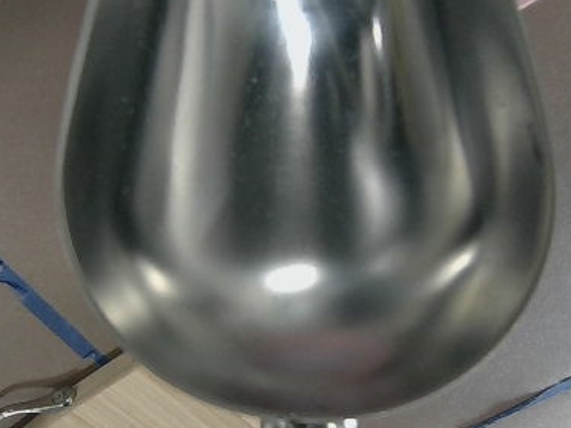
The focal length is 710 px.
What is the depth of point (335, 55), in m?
0.091
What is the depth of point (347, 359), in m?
0.100
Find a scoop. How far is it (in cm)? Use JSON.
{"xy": [304, 166], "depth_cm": 9.3}
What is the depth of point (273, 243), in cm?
9.4
